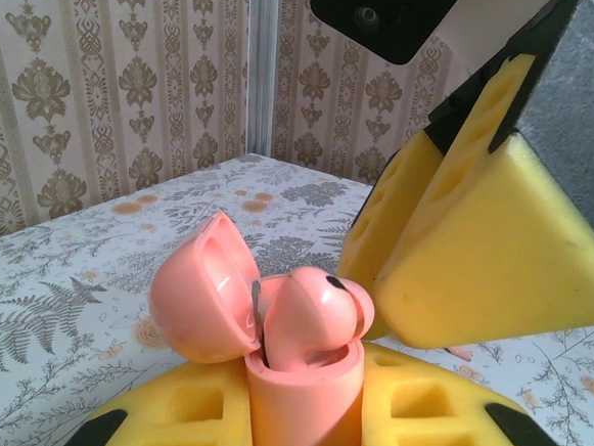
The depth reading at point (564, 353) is 36.7 centimetres.
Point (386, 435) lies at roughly 6.1 centimetres from the camera.
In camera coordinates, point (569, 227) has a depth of 6.0 centimetres.
